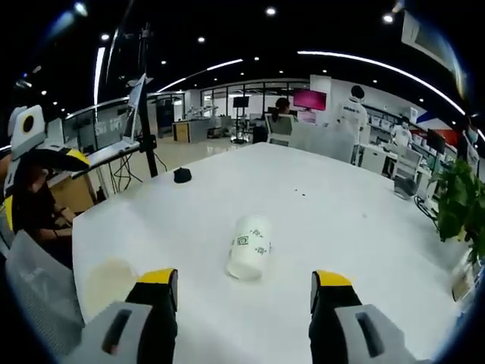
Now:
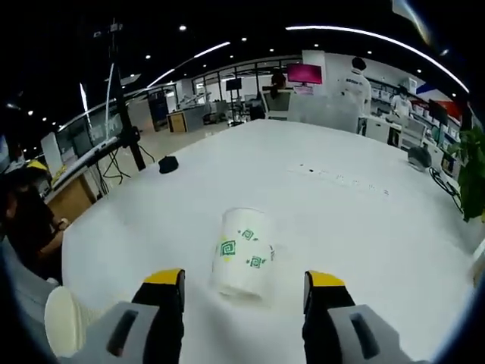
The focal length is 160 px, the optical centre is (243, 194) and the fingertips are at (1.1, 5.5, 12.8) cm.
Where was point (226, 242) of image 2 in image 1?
[242, 237]
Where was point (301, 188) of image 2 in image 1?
[299, 206]
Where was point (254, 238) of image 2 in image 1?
[260, 235]
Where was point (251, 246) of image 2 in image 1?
[258, 241]
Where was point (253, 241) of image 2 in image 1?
[259, 238]
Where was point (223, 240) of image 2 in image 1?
[238, 236]
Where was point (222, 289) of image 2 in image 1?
[234, 272]
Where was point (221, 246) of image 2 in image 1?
[237, 240]
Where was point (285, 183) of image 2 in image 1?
[284, 202]
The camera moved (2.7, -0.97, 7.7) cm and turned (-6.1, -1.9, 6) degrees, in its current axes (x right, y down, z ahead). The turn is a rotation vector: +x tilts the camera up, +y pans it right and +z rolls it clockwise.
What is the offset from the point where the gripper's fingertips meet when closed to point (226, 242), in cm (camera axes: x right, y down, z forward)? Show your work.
In image 1: (242, 237)
Lens distortion: small
Without the rotation = (242, 237) rotated by (6.1, 1.9, -6) degrees = (251, 219)
Shift in x = 251 - 226 = 25 px
Pixels from centre = 251 - 243 = 8 px
Depth = (focal length * move right - pixels from centre * move ahead) / shift = (160 * 2.7 - 8 * 7.7) / 25 = (432 - 61.6) / 25 = 370.4 / 25 = 14.8 cm
Right of the camera ~ -1.6 cm
Down from the camera ~ 4.6 cm
From the fingertips = (right, down, depth) - fingertips = (-1.6, 4.6, 14.8) - (1.1, 5.5, 12.8) = (-2.7, -0.9, 2.0) cm
Would closing now pinch that exact spot? no
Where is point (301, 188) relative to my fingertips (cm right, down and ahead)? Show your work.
In image 1: (299, 206)
Lens distortion: small
Without the rotation = (299, 206) rotated by (6.1, 1.9, -6) degrees = (305, 183)
Shift in y = 183 - 188 = -5 px, too small to triangulate
Depth ~ 31.3 cm
Right of the camera ~ 12.1 cm
Down from the camera ~ -1.2 cm
From the fingertips = (right, down, depth) - fingertips = (12.1, -1.2, 31.3) - (1.1, 5.5, 12.8) = (11.0, -6.7, 18.5) cm
Would closing now pinch that exact spot? no
